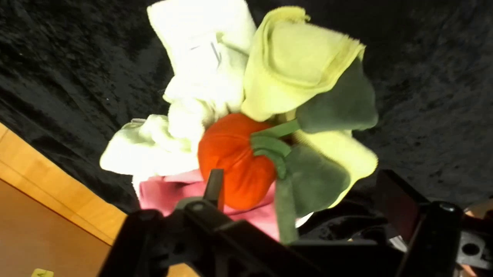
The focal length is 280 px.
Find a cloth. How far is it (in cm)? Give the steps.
Position in the image: (303, 54)
Endpoints: (265, 120), (319, 27)
Size in pixels = √((319 − 265)² + (120 − 27)²) = 108 px
Actual size ≈ 8.4 cm
Distance = focal length × actual size ÷ size in pixels = 280 × 8.4 ÷ 108 = 21.8 cm
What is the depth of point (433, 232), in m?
0.092
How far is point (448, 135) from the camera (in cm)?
31.1
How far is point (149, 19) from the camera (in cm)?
29.2
